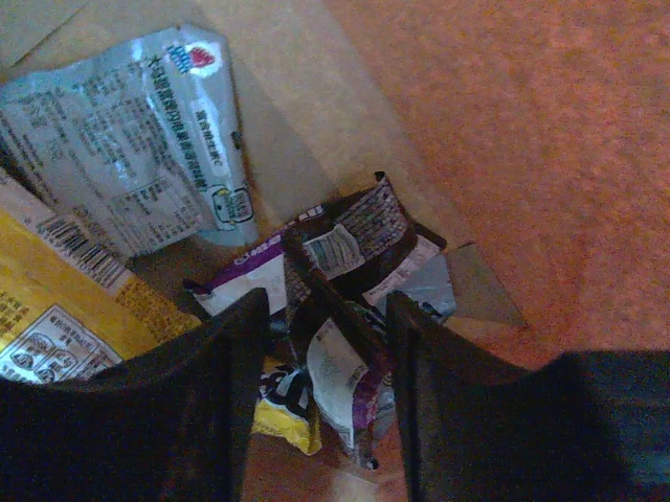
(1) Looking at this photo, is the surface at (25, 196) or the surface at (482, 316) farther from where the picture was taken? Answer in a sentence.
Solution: Of the surface at (25, 196) and the surface at (482, 316), the one sitting further away is the surface at (482, 316).
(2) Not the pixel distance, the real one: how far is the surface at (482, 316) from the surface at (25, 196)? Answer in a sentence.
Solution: The surface at (25, 196) lies at a distance from the surface at (482, 316) of about 21.2cm.
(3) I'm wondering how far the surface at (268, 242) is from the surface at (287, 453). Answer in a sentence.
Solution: The 3D distance between the surface at (287, 453) and the surface at (268, 242) comes to 10.8cm.
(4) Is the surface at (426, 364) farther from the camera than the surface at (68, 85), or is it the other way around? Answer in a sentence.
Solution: Between the surface at (426, 364) and the surface at (68, 85), the more distant from the lens is the surface at (68, 85).
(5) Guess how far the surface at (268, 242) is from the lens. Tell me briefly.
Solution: The surface at (268, 242) sits 19.6cm from the camera.
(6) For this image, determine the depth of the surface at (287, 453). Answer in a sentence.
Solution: Along the camera's viewing axis, the surface at (287, 453) is 20.8cm out.
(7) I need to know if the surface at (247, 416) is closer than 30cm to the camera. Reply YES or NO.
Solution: YES
